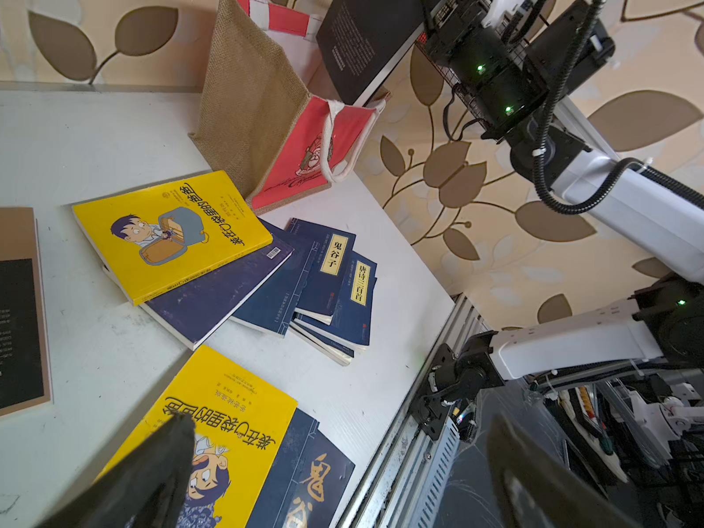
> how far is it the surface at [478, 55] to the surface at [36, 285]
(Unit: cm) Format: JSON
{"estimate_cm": 54.3}
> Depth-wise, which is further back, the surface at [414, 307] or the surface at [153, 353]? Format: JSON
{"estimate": "surface at [414, 307]"}
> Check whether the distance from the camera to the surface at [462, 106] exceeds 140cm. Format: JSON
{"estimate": false}
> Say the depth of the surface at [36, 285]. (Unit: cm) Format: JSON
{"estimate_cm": 29.4}
